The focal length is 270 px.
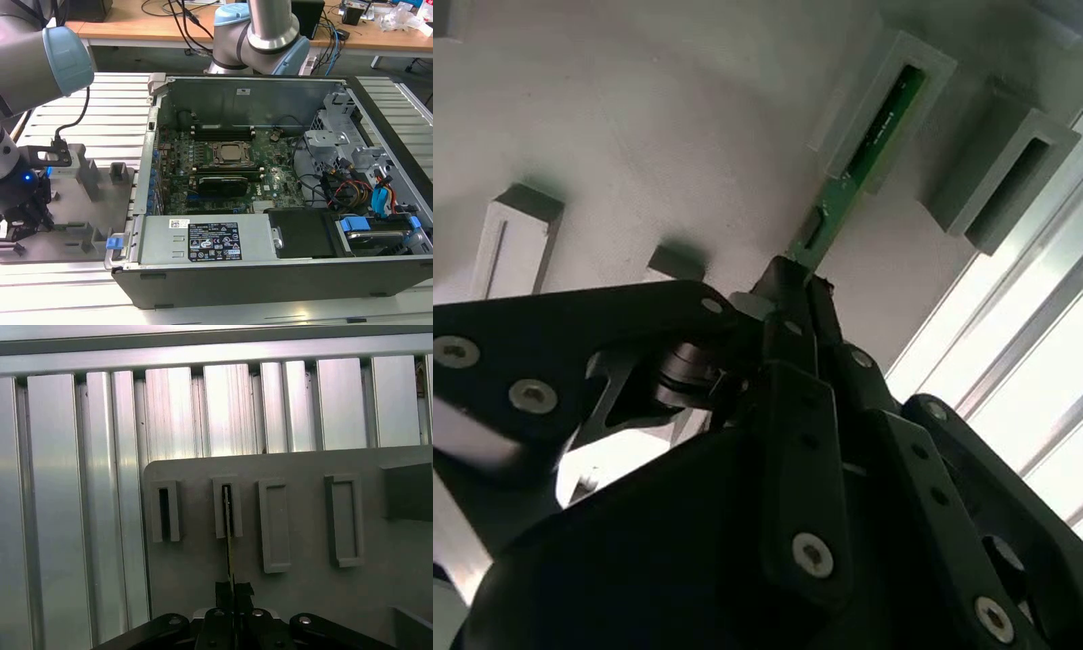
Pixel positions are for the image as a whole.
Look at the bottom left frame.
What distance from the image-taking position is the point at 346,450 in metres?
0.179

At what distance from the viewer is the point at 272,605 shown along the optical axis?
6.94 inches

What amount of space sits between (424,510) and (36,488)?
0.793ft

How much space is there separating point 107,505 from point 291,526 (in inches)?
4.90

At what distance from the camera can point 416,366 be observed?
19.2 cm

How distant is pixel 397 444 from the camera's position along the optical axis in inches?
7.37

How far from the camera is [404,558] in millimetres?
180

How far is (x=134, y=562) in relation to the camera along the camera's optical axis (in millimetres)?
182

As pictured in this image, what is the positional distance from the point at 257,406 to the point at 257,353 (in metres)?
0.037

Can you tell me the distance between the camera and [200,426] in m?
0.188

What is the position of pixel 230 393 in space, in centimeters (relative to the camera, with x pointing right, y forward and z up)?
(1.0, 18.6, 6.8)

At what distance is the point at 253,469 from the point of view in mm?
175

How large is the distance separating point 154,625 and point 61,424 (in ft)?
0.495

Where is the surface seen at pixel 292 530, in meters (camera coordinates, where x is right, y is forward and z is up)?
(0.051, 0.176, -0.026)
